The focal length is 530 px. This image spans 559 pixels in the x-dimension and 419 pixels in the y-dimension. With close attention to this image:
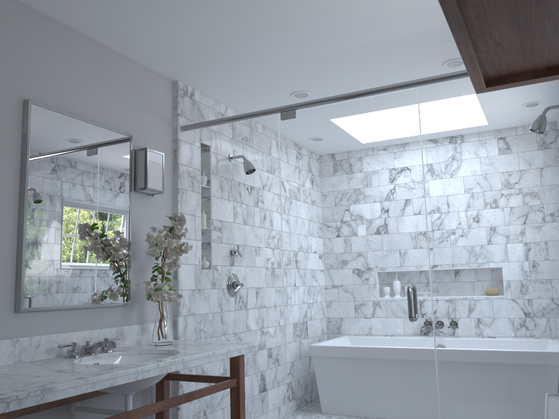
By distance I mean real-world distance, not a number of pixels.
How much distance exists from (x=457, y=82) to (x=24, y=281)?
5962 mm

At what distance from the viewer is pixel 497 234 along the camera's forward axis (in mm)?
6653

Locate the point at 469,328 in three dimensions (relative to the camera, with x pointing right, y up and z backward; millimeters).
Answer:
(2206, -1385, -6168)

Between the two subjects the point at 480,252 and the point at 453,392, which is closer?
the point at 453,392

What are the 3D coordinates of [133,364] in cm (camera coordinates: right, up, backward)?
(-60, -64, -217)

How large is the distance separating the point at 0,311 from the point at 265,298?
13.8ft

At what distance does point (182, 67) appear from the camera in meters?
3.31

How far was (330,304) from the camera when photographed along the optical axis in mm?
6966

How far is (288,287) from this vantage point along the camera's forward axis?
21.6 feet

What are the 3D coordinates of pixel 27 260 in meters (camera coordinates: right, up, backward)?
(-1.14, -0.23, -2.39)

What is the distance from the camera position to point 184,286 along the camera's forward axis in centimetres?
616

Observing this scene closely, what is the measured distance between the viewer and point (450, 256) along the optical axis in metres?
6.64

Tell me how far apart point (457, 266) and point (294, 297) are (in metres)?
2.05

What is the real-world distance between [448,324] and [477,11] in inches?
223

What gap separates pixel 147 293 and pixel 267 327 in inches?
131

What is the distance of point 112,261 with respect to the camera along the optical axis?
2857 millimetres

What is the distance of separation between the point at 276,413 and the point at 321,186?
3.43m

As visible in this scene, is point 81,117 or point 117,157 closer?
point 81,117

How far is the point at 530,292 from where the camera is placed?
20.4 feet

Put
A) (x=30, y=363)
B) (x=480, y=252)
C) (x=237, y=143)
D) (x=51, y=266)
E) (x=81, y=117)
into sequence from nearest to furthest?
(x=30, y=363) → (x=51, y=266) → (x=81, y=117) → (x=480, y=252) → (x=237, y=143)

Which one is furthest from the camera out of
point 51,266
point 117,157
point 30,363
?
point 117,157

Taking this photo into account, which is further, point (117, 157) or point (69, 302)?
point (117, 157)

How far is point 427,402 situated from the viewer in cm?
531
